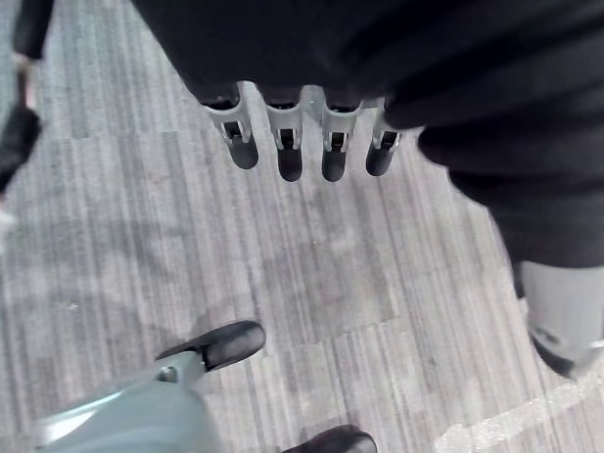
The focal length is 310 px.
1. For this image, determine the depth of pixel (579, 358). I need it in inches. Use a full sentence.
In camera coordinates, pixel (579, 358) has a depth of 4.0 in.
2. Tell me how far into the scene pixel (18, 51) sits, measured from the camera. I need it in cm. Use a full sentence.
Pixel (18, 51) is at a depth of 25.4 cm.
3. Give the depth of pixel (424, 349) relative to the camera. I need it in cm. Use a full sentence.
Pixel (424, 349) lies at roughly 65.0 cm from the camera.
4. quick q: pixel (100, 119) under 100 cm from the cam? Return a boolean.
true
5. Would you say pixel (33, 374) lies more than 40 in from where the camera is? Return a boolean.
false
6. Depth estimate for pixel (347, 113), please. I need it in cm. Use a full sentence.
In this image, the depth of pixel (347, 113) is roughly 13.1 cm.
